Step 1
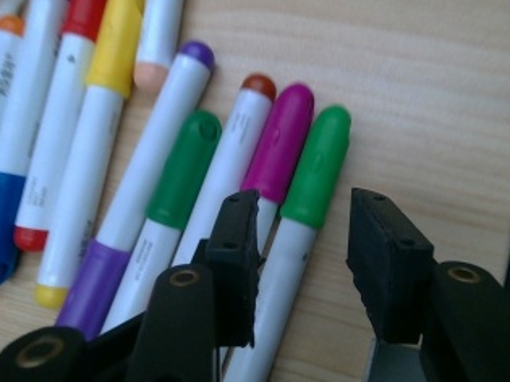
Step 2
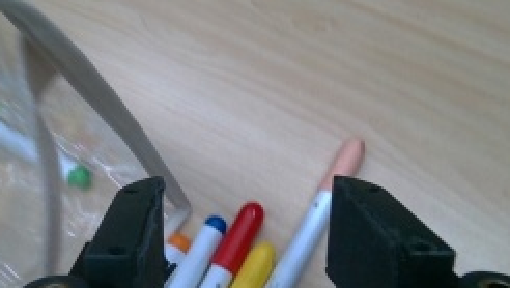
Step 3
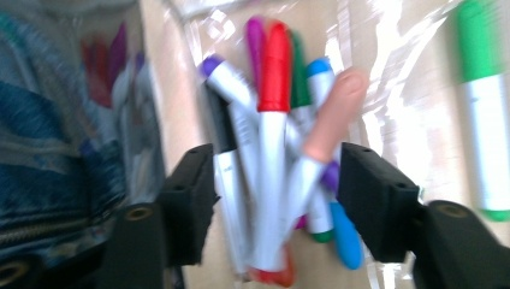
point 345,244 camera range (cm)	16.5
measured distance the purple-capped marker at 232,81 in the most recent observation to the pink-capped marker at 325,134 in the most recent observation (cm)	6.1
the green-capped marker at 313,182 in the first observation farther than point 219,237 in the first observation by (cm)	5.5
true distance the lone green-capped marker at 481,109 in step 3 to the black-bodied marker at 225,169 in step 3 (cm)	15.7
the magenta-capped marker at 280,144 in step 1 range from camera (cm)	13.4
